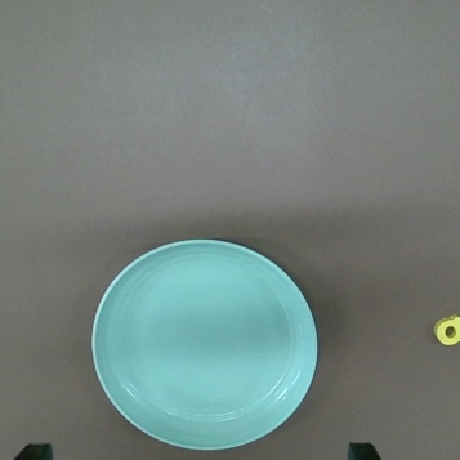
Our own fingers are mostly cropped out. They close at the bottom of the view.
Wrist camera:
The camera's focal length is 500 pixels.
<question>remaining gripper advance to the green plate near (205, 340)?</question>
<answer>approx. 29.2 centimetres</answer>
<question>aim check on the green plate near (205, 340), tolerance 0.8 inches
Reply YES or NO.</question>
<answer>NO</answer>
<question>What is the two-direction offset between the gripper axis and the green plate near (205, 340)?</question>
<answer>1.6 centimetres to the left; 3.2 centimetres down</answer>
